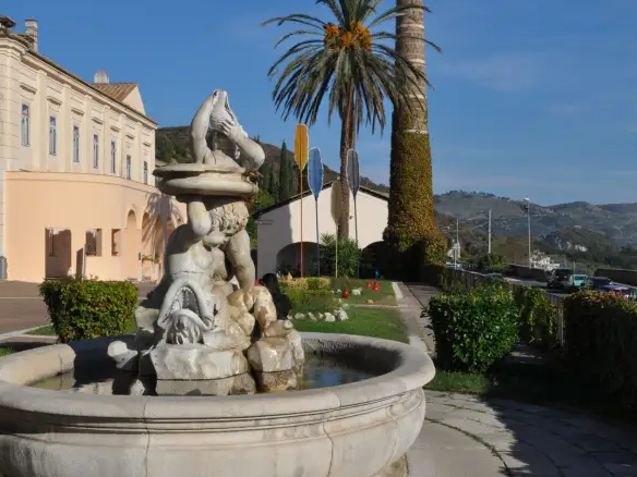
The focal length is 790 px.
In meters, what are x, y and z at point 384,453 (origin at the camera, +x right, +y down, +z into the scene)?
(0.45, 1.47, 5.42)

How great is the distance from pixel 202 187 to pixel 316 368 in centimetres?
274

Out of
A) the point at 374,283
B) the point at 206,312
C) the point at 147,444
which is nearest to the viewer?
the point at 147,444

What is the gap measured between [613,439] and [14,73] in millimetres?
28887

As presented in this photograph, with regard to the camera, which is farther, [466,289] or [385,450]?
[466,289]

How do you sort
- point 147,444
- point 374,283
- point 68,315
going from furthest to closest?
point 374,283, point 68,315, point 147,444

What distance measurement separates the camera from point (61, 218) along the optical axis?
3128 centimetres

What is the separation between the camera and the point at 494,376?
11281mm

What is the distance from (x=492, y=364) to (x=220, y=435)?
7.51m

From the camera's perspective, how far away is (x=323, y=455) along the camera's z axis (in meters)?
4.93

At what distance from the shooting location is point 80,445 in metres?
4.68

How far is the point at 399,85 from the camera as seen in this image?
36.0 metres

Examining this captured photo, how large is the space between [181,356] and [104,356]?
2.54 m

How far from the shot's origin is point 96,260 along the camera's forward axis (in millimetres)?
32684

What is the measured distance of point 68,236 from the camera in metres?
34.7

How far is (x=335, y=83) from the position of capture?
33.8m

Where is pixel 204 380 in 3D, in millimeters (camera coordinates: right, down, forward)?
(-834, 1040, 5783)

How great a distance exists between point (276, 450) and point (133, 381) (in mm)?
1718

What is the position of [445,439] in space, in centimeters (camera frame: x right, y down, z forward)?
(121, 191, 756)

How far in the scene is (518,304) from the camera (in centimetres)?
1695

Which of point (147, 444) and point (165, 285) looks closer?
point (147, 444)

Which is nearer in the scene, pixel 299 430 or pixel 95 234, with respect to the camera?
pixel 299 430

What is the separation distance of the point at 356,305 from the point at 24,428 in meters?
18.5
